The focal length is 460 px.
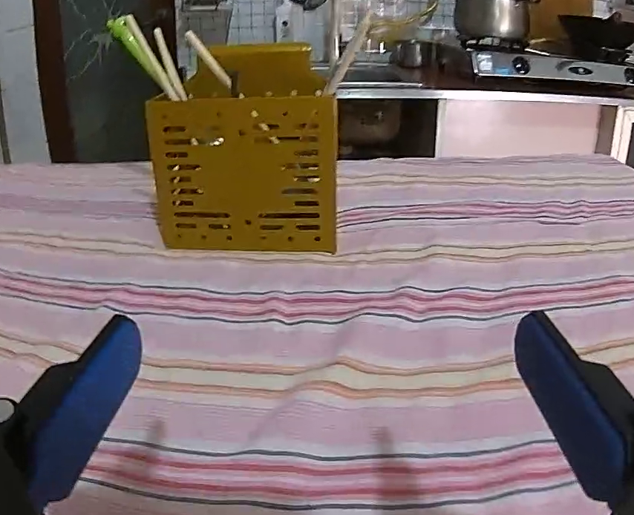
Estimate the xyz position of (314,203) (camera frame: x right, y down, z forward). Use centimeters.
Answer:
(-0.2, -4.3, 36.9)

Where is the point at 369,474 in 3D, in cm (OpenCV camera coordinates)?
(2.4, 10.4, 19.9)

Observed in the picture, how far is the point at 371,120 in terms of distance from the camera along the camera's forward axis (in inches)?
46.45

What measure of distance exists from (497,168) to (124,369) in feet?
1.680

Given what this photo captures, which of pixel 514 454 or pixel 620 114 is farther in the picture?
pixel 620 114

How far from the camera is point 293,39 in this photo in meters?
1.429

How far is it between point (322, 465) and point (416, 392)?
6.9 centimetres

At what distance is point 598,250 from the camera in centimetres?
35.1

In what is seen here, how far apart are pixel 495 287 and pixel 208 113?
0.831 ft

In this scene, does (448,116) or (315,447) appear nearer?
(315,447)

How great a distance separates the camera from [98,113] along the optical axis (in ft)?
5.386

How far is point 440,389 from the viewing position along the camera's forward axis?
0.799 ft

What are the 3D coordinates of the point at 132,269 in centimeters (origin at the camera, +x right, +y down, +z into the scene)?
(-15.0, 1.3, 35.4)

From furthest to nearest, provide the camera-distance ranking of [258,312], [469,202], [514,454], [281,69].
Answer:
[469,202]
[281,69]
[258,312]
[514,454]

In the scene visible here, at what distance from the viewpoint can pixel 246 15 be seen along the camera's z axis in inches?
56.93

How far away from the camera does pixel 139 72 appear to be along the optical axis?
1.562m

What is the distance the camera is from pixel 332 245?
0.385 m

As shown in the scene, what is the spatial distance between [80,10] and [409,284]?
176.1cm

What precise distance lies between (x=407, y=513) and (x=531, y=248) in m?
0.265

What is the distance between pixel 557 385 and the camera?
86 mm

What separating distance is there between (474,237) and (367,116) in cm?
86.2

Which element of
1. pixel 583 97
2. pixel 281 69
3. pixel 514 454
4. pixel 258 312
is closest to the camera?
pixel 514 454

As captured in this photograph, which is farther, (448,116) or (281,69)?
(448,116)
